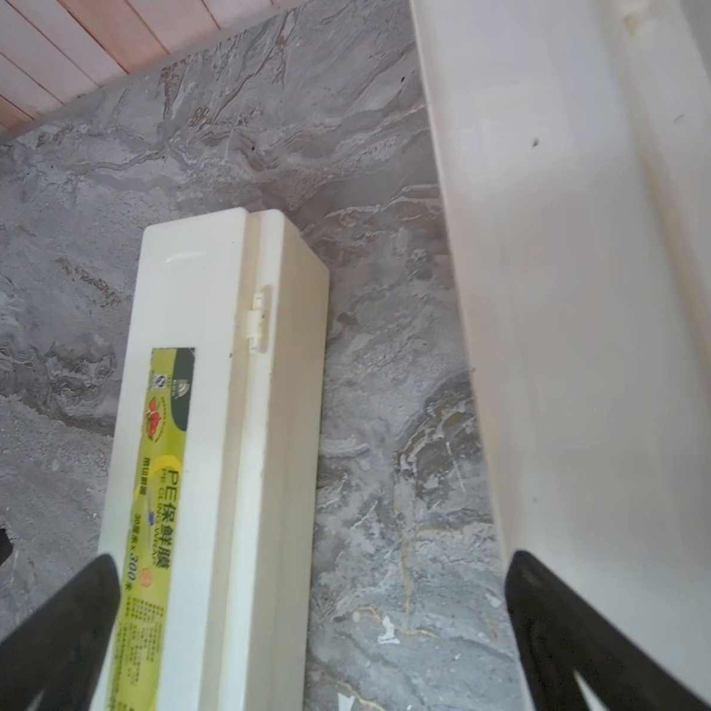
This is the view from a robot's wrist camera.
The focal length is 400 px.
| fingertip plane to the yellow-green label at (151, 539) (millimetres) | 73 |
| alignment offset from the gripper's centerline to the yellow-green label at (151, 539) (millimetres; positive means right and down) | [-82, 77] |
